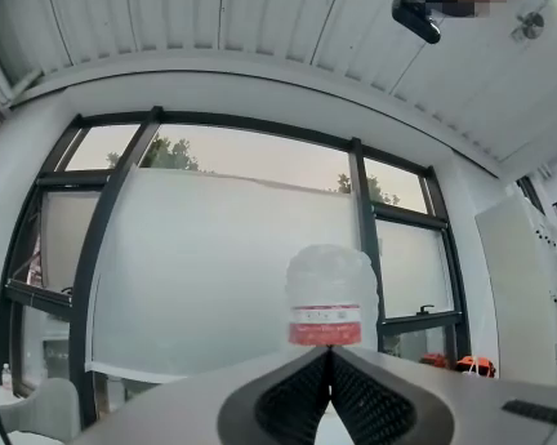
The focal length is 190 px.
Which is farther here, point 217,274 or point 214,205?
point 214,205

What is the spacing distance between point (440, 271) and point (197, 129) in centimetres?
229.4

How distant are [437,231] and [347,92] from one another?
4.570 ft

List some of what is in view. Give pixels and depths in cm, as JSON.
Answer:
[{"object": "bottle", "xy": [328, 297], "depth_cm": 43.7}]

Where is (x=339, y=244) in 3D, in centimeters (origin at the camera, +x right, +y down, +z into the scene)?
(39.4, 13.9, 121.1)

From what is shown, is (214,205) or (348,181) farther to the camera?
(348,181)

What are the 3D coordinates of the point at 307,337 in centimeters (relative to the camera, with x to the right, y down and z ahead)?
(6.0, 27.5, 41.4)

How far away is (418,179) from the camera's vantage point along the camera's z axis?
66.00 inches

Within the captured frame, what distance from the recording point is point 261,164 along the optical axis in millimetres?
1453

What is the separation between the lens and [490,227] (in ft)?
3.038

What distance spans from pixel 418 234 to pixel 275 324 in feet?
4.233

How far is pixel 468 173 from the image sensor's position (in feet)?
4.526

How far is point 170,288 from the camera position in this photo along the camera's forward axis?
3.279 ft

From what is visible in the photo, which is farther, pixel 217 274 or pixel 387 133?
pixel 387 133

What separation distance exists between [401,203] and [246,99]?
60.04 inches

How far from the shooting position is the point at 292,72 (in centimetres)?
128.5

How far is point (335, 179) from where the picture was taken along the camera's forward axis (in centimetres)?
147.3

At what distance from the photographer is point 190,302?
0.979 metres
